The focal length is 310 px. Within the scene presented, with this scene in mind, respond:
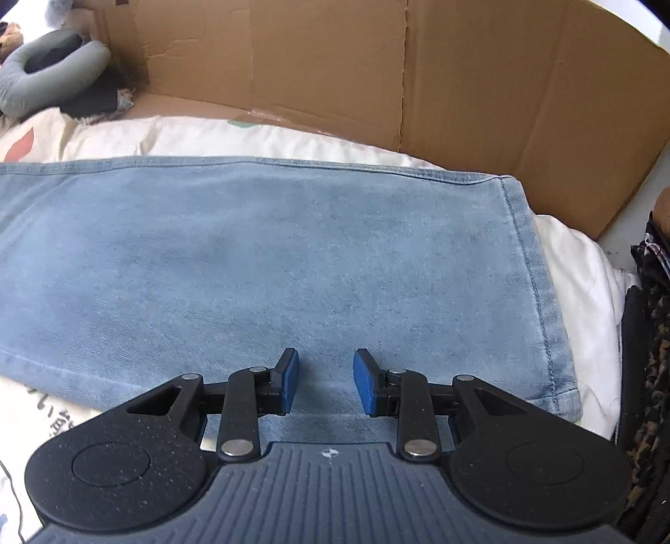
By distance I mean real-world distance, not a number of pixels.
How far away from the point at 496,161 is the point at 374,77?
0.463 feet

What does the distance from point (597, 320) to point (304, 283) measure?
219mm

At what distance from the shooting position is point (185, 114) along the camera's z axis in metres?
0.38

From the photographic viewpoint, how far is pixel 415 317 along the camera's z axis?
182 mm

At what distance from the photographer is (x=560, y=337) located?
0.526 ft

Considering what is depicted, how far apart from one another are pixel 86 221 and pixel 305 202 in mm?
210

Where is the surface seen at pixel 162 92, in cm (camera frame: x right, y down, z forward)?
(-32.7, -36.7, 43.8)

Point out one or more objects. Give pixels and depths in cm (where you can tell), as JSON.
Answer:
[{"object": "hem", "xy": [532, 268], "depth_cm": 19.1}, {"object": "brown cardboard sheet", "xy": [377, 67], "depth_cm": 24.1}, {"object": "cream bedspread", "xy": [578, 268], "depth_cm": 19.6}, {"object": "grey neck pillow", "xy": [50, 71]}]

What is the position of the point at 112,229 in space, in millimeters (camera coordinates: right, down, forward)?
(-190, -48, 212)

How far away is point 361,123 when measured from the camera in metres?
0.30

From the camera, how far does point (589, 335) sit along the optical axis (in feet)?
0.54

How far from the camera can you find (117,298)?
17.6 centimetres

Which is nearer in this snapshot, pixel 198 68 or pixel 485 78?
pixel 485 78

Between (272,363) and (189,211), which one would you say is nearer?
(272,363)

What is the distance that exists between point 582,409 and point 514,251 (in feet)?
0.40

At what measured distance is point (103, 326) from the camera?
0.536 feet

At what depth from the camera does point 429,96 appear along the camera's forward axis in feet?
0.76

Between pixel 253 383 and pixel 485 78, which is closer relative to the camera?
pixel 253 383
